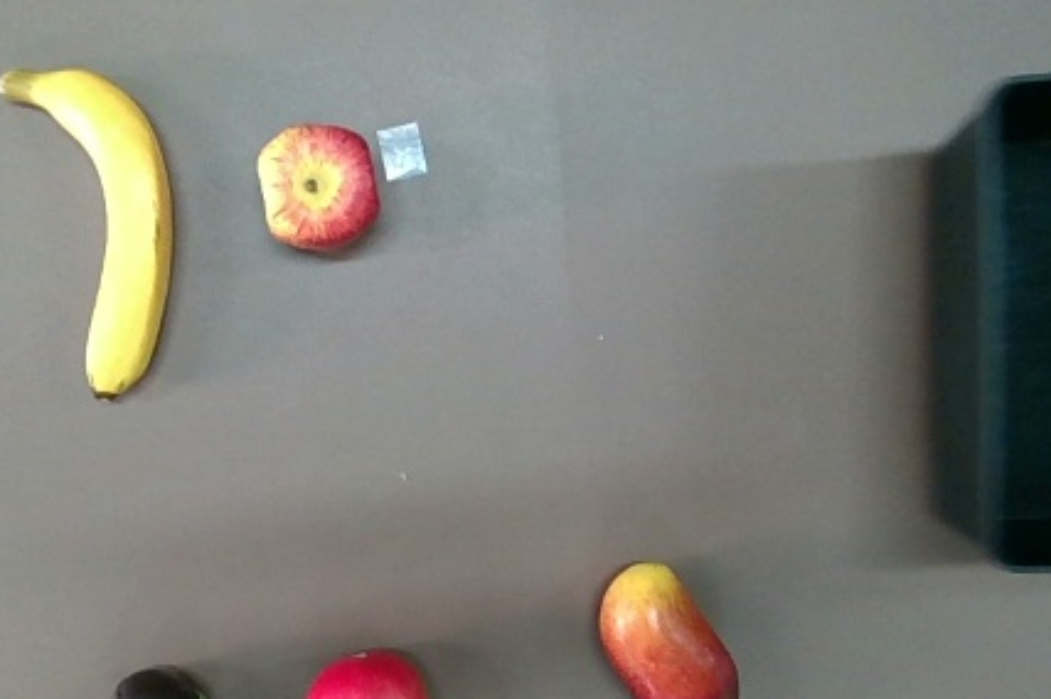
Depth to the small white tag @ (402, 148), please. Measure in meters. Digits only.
0.556
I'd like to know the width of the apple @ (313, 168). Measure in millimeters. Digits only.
60
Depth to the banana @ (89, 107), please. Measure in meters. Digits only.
0.528
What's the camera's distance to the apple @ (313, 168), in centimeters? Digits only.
50.0
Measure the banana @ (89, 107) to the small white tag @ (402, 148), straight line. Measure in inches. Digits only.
6.9
